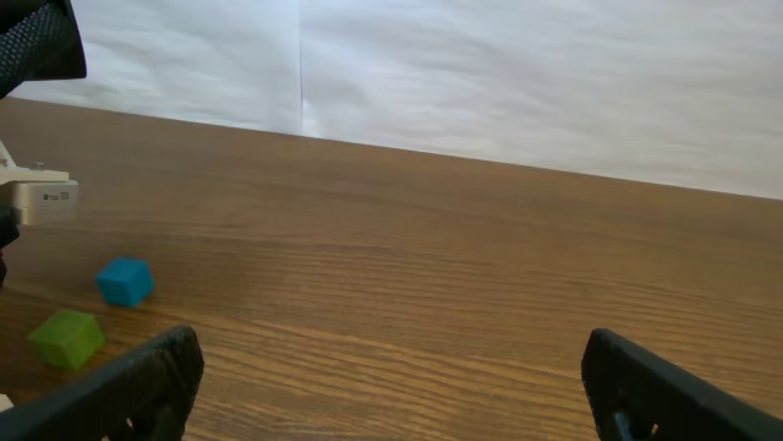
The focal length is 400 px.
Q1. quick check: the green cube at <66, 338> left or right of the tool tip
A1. Should be left.

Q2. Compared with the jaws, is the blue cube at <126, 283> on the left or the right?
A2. left

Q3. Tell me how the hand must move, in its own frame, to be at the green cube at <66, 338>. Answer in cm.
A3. Go 21.2 cm left, 11.3 cm down and 11.5 cm forward.

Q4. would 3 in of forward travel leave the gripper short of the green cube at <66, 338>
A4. yep

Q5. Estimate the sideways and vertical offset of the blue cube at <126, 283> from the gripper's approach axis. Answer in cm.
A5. The in-plane displacement from the gripper axis to the blue cube at <126, 283> amounts to 21.0 cm left and 11.5 cm down.

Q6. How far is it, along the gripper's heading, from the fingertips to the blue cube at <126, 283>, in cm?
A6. 17.6 cm forward.

